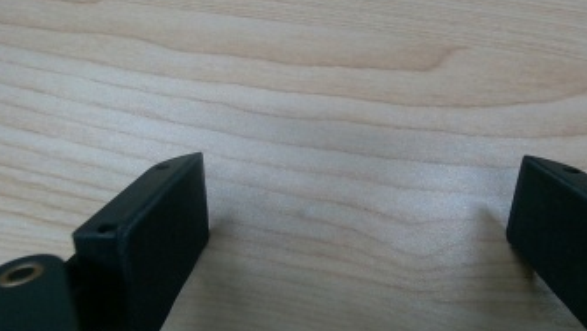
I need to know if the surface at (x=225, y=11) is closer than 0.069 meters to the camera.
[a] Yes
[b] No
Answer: b
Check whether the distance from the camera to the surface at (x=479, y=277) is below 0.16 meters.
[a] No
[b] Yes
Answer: b
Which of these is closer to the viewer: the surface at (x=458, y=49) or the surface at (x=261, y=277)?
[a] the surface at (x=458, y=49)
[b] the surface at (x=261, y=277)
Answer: b
